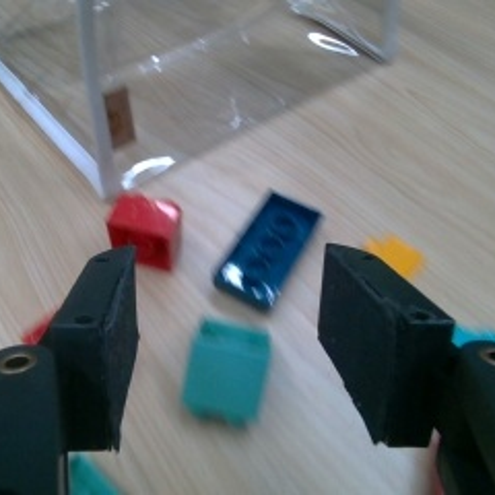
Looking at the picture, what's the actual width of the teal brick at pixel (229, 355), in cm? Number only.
3.1
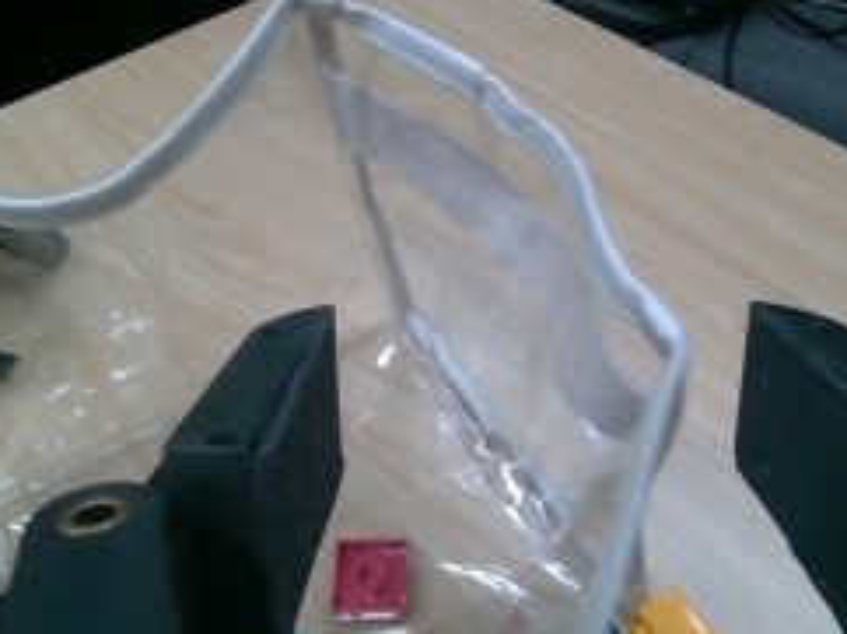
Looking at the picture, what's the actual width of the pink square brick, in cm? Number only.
3.0
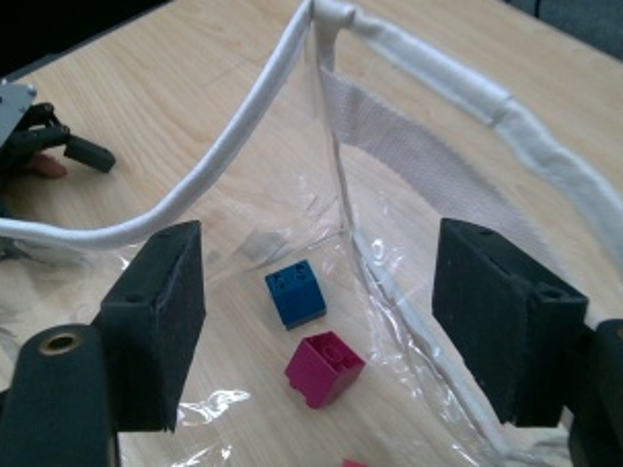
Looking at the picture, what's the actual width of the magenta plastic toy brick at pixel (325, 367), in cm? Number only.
3.9
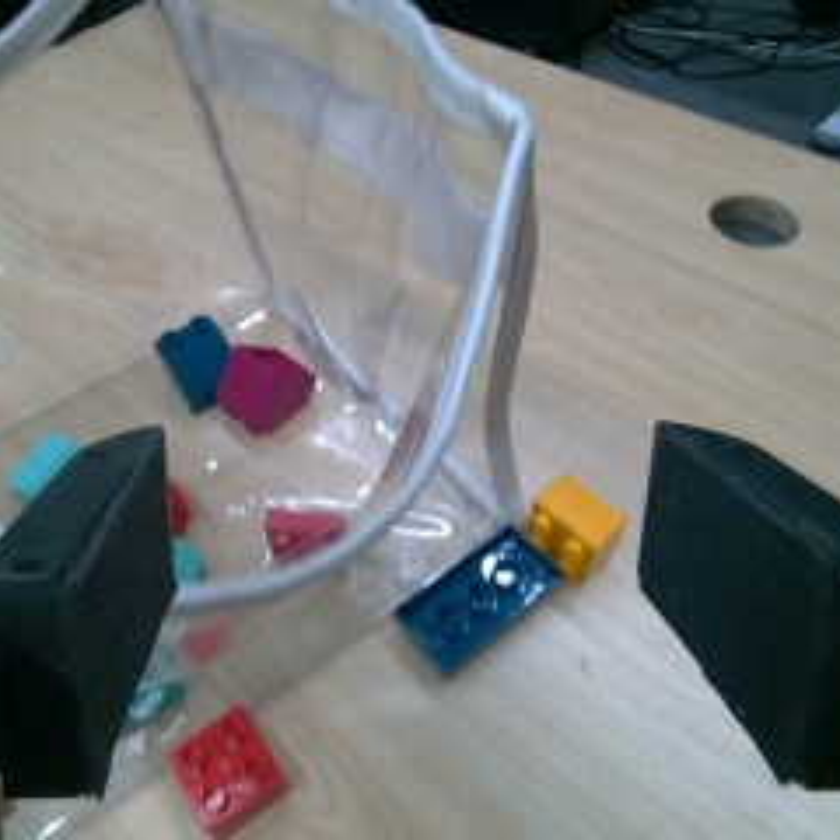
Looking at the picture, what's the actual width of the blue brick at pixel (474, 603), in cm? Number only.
3.2
